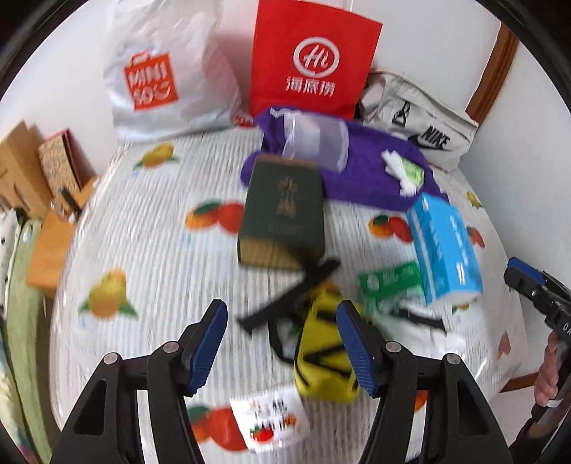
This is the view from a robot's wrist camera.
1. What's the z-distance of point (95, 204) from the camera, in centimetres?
24.5 cm
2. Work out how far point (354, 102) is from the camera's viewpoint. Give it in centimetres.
37.1 cm
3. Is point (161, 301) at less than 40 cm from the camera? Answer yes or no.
yes
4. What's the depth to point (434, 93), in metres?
0.314 m
